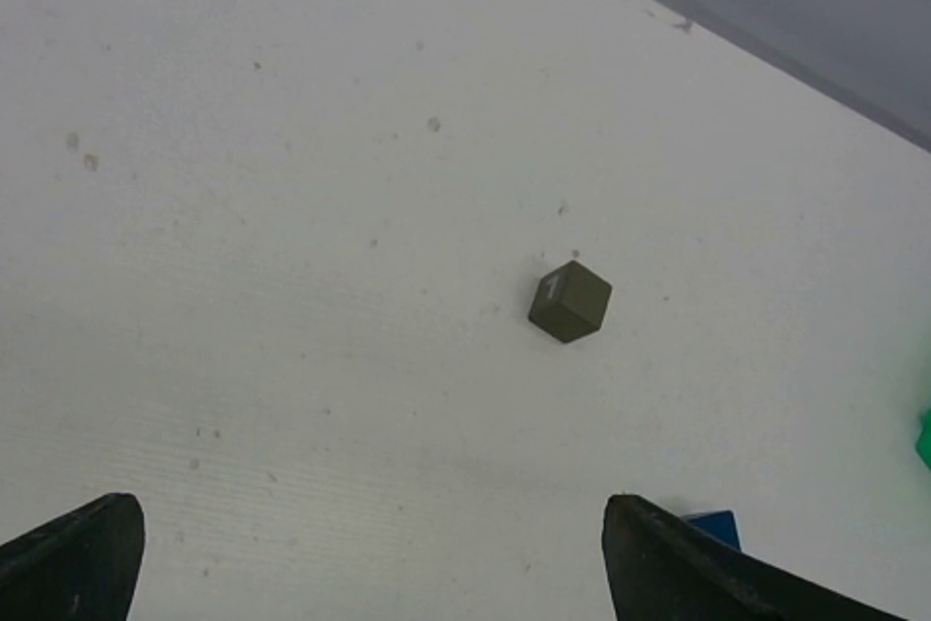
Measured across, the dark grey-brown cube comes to 39 millimetres.
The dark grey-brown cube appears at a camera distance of 404 millimetres.
